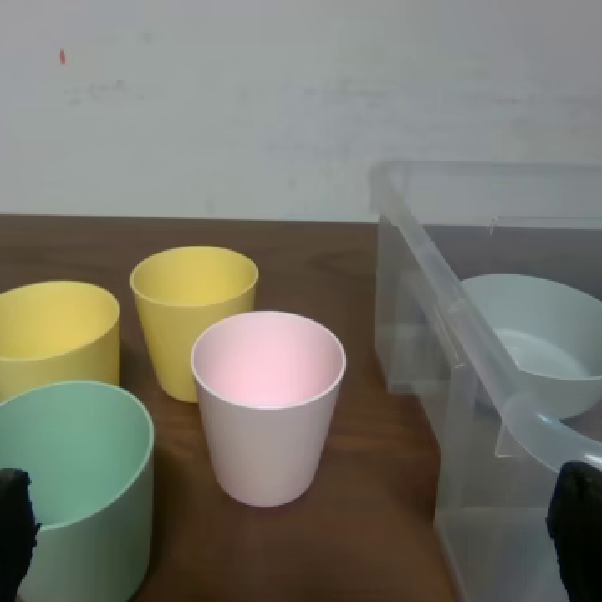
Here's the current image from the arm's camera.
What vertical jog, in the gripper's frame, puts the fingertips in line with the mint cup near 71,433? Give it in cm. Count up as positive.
-9.4

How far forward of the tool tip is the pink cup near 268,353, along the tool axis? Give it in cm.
18.9

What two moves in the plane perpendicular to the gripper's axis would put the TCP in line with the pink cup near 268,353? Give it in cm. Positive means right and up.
[-0.7, -8.7]

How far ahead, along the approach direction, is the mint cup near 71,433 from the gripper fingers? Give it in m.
0.129

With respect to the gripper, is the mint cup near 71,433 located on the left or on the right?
left

